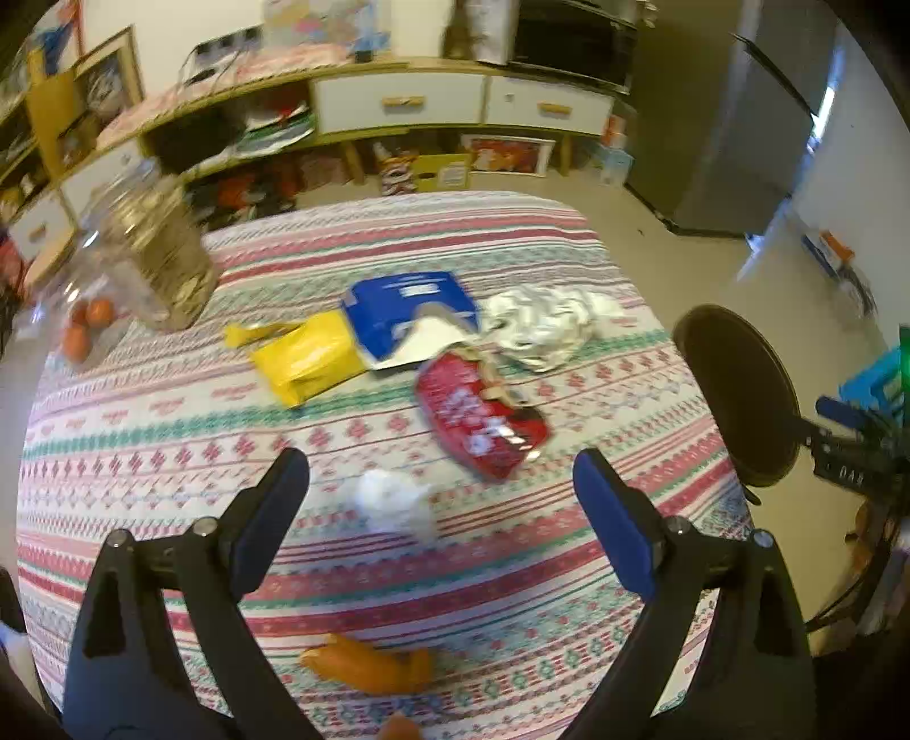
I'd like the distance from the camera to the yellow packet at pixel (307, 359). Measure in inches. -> 9.3 in
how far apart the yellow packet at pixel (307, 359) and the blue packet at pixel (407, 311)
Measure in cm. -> 7.9 cm
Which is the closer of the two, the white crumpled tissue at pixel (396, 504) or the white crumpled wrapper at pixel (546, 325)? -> The white crumpled tissue
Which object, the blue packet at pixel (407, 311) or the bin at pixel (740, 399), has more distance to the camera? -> The bin
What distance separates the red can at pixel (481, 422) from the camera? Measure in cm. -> 19.2 cm
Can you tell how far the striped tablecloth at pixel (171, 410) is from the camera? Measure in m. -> 0.218 m
